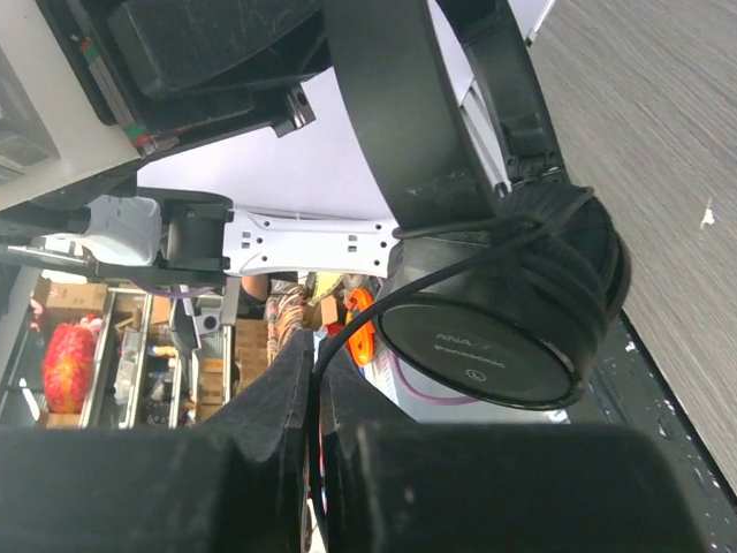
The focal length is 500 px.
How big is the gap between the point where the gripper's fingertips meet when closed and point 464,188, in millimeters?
64

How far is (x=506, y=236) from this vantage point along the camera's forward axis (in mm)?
126

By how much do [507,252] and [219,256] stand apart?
397 mm

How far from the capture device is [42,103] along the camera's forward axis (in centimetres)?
11.6

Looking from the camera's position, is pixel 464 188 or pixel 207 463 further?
pixel 464 188

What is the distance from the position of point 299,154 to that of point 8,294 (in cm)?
421.2

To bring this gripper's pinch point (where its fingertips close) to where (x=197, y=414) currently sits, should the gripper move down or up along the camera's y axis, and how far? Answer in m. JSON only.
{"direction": "down", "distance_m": 1.000}

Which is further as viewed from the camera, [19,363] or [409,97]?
[19,363]

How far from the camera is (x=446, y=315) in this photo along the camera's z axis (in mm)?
131

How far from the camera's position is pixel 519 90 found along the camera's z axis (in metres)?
0.228

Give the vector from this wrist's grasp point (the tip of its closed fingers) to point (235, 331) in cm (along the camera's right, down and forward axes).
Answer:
(-110.5, 44.0, 395.5)

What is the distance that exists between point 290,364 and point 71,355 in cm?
412.7

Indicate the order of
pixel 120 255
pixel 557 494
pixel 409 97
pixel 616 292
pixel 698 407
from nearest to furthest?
pixel 557 494
pixel 409 97
pixel 616 292
pixel 698 407
pixel 120 255

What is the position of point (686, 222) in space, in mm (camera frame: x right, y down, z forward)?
(242, -41, 401)

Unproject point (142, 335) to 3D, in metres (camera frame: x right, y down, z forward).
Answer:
(-1.821, 0.477, 3.848)

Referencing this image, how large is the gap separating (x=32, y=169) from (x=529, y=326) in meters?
0.128

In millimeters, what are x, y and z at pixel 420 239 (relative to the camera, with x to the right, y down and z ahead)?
(13, -9, 128)

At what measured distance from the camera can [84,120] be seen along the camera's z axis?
12.7 cm

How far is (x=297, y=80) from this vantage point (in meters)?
0.191

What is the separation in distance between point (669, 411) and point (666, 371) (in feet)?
0.100

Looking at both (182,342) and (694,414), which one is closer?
(694,414)

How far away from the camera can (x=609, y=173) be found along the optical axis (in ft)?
1.563

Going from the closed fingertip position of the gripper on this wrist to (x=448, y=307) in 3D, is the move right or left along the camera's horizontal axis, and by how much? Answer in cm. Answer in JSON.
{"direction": "right", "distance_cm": 3.6}

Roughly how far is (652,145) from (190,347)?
618 mm

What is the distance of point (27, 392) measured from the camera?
3574mm

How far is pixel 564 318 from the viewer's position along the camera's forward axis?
0.452 ft

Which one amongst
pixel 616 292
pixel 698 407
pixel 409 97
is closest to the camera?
pixel 409 97
